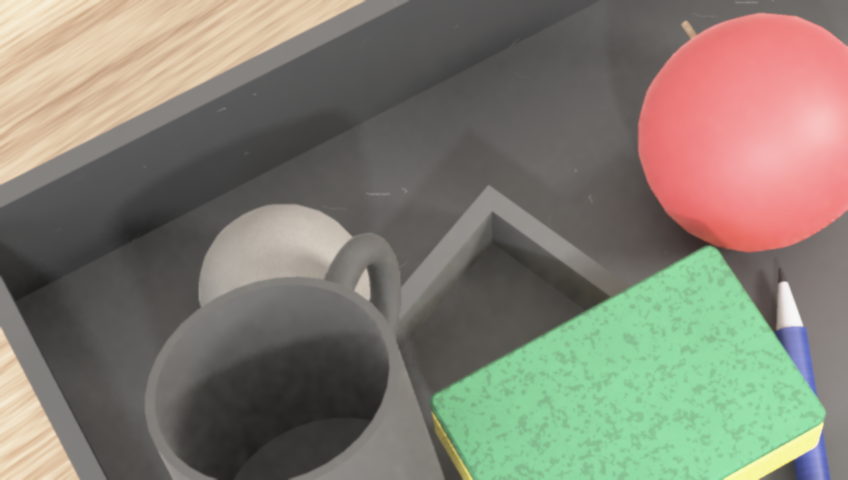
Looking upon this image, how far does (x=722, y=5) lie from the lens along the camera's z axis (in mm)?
828

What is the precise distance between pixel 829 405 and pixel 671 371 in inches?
3.30

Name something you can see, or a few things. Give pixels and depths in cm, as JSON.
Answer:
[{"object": "sponge", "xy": [638, 391], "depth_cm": 71.1}]

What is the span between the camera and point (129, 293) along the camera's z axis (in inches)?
31.18

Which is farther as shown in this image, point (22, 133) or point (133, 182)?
point (22, 133)

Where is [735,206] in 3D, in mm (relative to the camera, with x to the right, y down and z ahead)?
(100, -11, 736)

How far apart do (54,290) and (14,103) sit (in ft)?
0.249

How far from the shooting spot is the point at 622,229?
31.35 inches

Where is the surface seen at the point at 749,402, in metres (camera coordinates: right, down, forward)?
(0.101, 0.050, 0.708)

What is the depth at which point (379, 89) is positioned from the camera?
79.8 cm

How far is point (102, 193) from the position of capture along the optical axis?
75.5cm

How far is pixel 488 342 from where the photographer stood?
2.555 feet

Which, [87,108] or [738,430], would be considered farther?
[87,108]

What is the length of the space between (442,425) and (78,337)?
14.7 cm

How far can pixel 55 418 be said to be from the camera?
2.296 ft

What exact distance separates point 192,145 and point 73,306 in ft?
0.251

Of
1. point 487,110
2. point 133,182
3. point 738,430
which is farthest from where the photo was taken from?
point 487,110

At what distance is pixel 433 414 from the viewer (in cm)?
72.1
